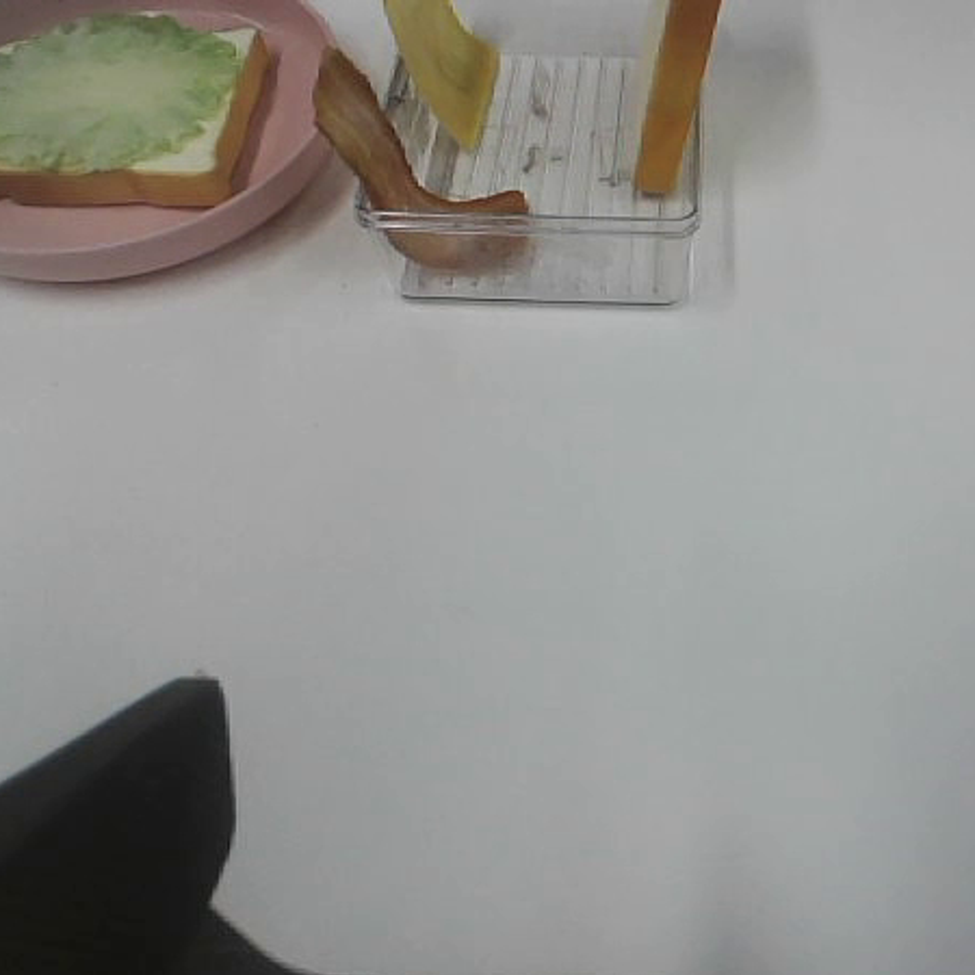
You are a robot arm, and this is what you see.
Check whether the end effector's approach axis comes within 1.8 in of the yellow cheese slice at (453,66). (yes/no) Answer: No.
